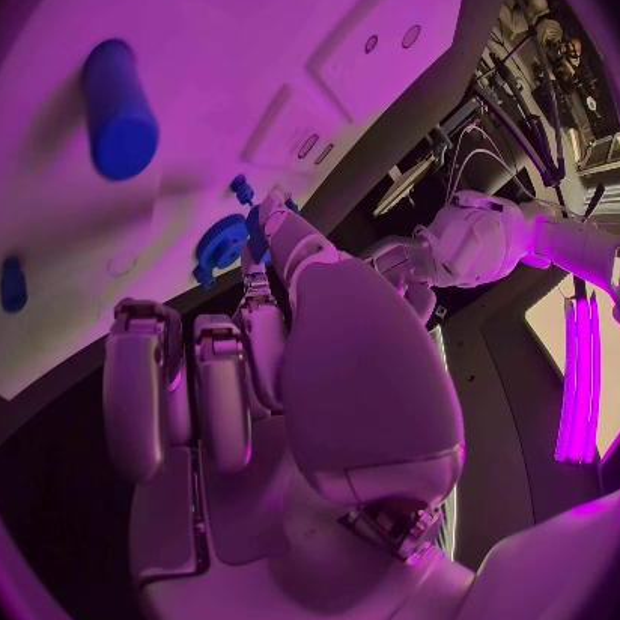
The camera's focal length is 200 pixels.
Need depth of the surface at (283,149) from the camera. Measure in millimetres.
Approx. 137 millimetres

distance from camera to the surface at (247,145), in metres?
Approx. 0.115 metres

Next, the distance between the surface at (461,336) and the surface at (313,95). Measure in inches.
Approx. 119.9 inches

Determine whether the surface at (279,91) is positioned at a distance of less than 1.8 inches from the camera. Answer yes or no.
No

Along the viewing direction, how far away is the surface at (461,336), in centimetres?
Approx. 231.8 centimetres

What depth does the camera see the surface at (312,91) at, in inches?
Approx. 4.2 inches

